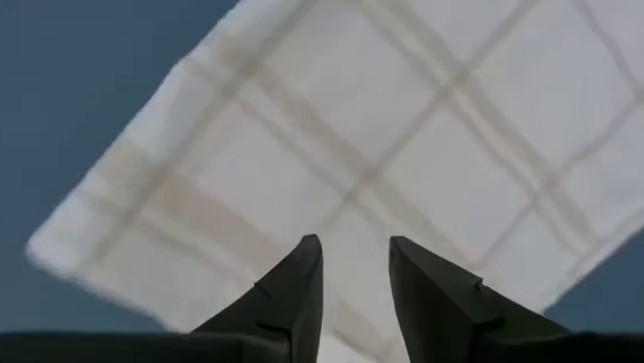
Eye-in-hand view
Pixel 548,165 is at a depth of 0.203 m.
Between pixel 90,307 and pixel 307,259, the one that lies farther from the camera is pixel 90,307.
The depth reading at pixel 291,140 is 0.182 m.
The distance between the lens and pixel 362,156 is 0.189 m.
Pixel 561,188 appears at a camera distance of 0.207 m.
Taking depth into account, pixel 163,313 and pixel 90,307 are 0.036 m apart.
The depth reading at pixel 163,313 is 0.194 m.
